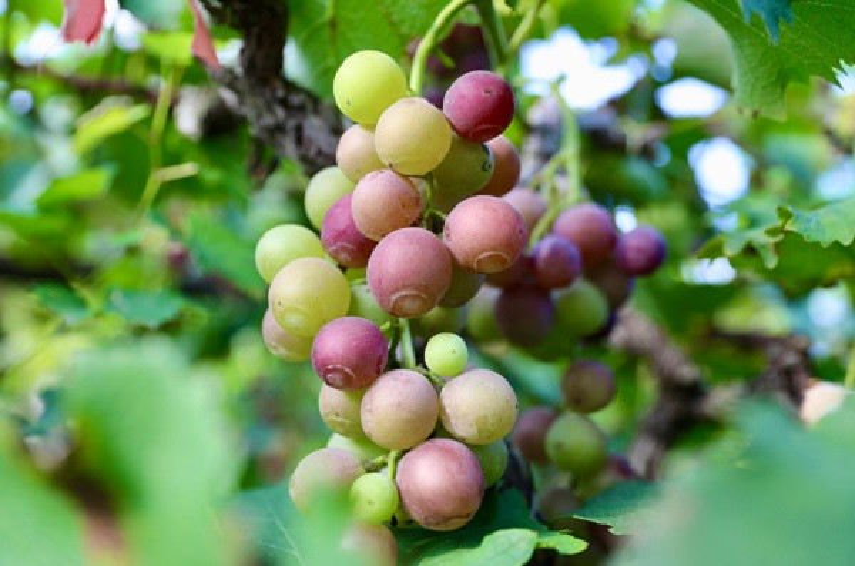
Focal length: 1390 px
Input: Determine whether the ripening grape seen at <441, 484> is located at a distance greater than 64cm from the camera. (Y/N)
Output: N
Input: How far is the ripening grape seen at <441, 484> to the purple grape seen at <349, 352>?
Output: Around 3.5cm
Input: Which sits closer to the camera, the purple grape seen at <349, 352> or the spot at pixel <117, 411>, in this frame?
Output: The spot at pixel <117, 411>
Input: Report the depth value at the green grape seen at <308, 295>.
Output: Around 32.0cm
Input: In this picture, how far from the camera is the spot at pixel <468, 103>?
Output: Around 32.2cm
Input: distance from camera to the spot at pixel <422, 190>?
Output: Around 33.3cm
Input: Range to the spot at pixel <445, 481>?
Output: Around 29.4cm
